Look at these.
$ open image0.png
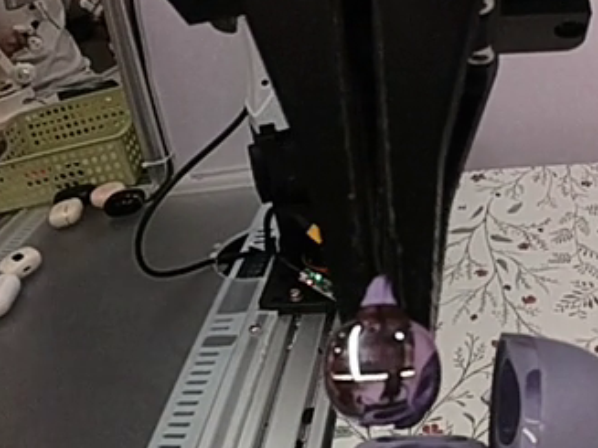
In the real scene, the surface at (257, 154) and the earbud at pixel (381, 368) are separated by 0.45 m, point to point.
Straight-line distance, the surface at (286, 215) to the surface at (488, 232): 0.19 m.
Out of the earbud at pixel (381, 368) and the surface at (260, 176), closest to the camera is the earbud at pixel (381, 368).
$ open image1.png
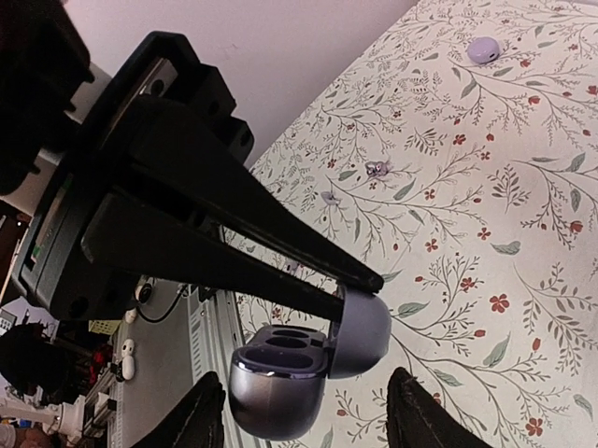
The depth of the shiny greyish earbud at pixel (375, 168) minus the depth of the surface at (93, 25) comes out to -0.07 m.
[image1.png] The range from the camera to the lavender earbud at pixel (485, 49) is 0.34 m.
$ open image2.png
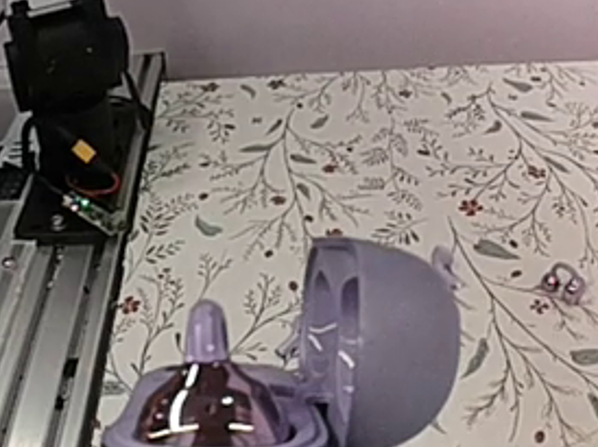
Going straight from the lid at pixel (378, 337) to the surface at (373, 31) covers 0.71 m.
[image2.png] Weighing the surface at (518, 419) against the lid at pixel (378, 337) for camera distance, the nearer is the lid at pixel (378, 337).
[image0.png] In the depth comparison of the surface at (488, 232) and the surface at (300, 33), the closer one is the surface at (300, 33).
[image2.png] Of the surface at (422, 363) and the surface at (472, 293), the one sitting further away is the surface at (472, 293).
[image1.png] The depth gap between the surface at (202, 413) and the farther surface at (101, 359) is 1.10 m.
